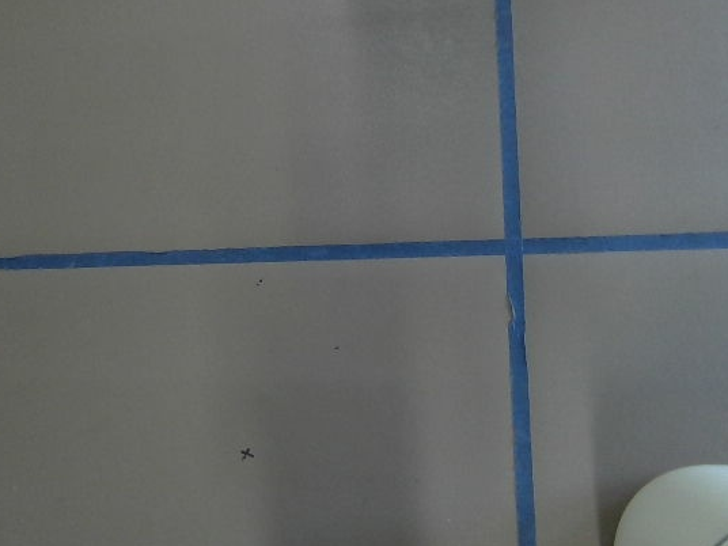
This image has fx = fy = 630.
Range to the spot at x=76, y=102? 43.1 cm
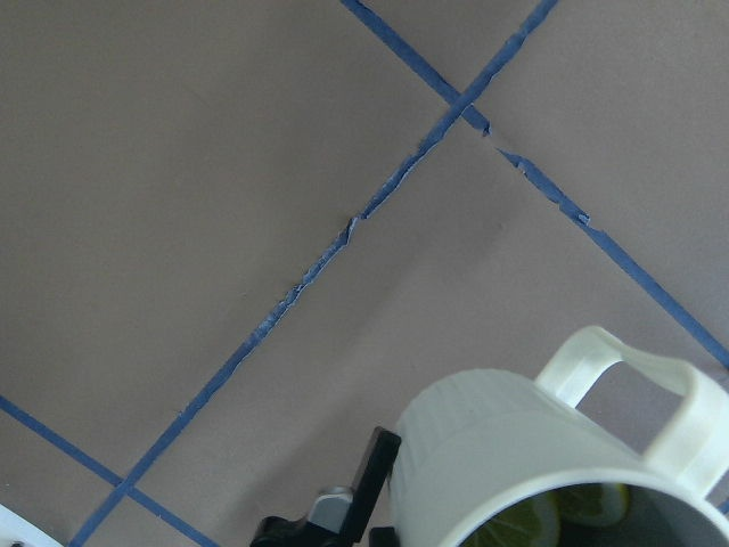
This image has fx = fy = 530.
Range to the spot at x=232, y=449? 42.2 cm
